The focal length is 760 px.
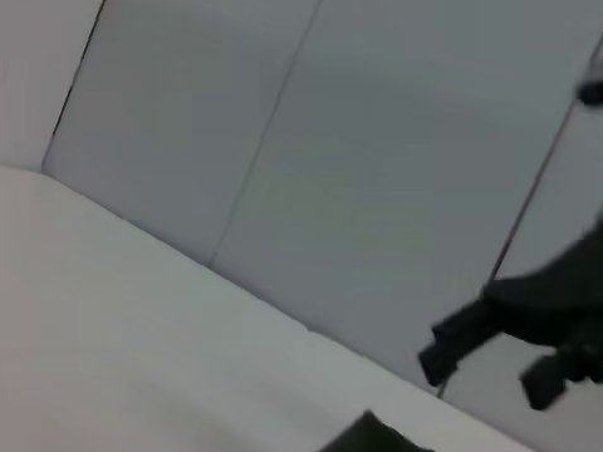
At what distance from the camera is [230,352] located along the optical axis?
2.581 ft

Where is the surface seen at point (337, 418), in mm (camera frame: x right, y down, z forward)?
(33, 180, 725)

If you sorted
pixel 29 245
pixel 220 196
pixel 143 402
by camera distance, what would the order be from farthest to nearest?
pixel 220 196 → pixel 29 245 → pixel 143 402

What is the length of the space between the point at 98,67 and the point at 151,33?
0.111m

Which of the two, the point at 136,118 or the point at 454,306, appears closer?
the point at 454,306

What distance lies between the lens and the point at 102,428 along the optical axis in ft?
1.692

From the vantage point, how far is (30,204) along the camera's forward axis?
103.0 cm

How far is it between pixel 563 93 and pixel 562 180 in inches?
3.96

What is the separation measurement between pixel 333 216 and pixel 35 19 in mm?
541

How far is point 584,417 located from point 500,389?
0.302 ft

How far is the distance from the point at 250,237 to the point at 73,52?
0.438m

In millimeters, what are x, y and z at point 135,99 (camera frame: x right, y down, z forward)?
(-260, -198, 1184)

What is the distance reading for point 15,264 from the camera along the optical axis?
0.775 meters

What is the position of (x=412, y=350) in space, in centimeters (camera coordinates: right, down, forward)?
(13.6, 15.4, 95.2)

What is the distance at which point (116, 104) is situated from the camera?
1200mm

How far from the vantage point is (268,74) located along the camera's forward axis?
1080 mm

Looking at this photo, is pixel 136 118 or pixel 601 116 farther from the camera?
pixel 136 118

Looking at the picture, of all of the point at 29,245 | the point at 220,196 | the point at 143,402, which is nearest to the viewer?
the point at 143,402

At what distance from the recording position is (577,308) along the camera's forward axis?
449mm

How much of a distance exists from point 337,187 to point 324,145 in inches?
2.46

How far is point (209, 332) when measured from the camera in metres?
0.822

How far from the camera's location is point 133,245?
1.050 metres

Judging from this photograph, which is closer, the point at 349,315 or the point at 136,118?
the point at 349,315
